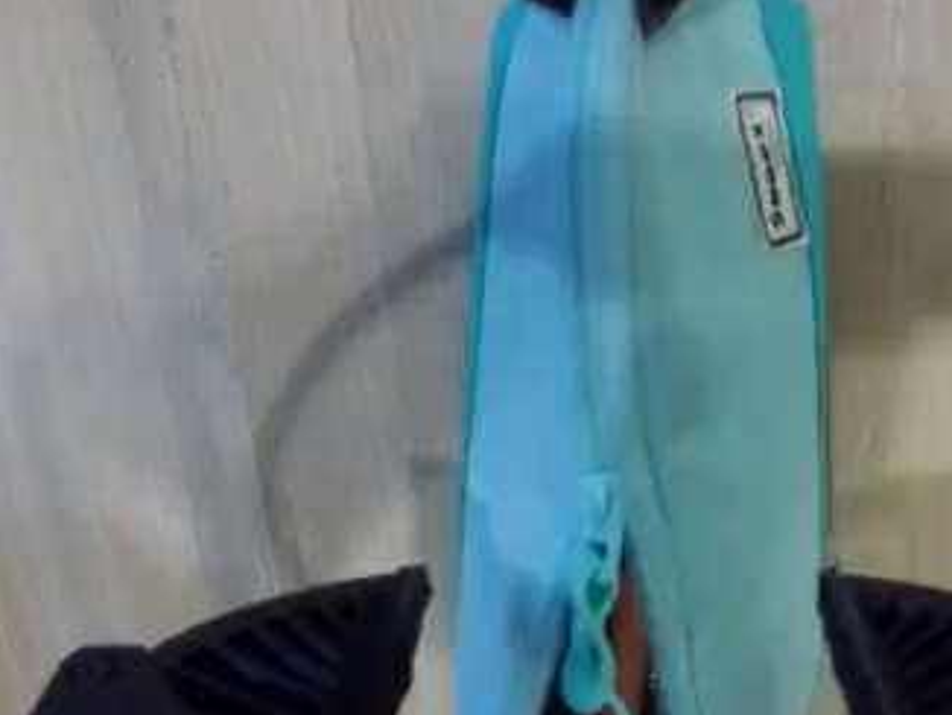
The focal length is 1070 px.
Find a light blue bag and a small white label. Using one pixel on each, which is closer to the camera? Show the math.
Light blue bag: at (643, 360), depth ≈ 19.5 cm
Small white label: at (754, 106), depth ≈ 22.3 cm
Compare the depths: 19.5 < 22.3
Closer: light blue bag
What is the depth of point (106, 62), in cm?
27.8
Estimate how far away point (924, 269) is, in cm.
27.4
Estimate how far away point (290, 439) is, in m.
0.305
